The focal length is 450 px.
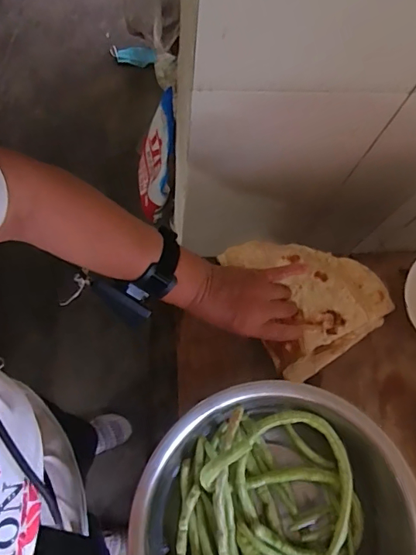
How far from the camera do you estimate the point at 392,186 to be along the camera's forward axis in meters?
0.71

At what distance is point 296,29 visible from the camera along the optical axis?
0.39 meters

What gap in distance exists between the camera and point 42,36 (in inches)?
61.37

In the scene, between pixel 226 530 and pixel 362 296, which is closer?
pixel 226 530

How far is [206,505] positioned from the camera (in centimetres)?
48.3

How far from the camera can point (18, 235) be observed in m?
0.39

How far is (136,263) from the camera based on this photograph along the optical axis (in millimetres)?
441

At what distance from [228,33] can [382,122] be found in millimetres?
256

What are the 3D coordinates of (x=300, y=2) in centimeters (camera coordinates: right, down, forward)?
(7.7, -23.1, 36.2)

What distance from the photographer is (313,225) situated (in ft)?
2.63

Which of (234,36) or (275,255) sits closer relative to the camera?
(234,36)

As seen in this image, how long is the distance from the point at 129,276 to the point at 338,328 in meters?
0.26

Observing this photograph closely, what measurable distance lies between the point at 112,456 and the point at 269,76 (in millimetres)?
1098

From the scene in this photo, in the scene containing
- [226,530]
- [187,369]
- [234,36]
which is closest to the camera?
[234,36]

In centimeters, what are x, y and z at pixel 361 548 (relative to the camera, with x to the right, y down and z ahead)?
(16.3, 28.6, 49.3)

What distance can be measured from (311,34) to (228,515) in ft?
1.56

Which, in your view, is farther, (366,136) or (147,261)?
(366,136)

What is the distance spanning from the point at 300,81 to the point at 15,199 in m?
0.32

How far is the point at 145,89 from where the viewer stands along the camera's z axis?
159.0cm

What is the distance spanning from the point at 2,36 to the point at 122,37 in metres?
0.43

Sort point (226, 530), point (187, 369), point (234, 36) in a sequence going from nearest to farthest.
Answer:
1. point (234, 36)
2. point (226, 530)
3. point (187, 369)

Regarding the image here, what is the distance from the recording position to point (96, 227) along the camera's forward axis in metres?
0.40

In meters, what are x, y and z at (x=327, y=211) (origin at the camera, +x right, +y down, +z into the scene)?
(0.206, -0.118, 0.768)
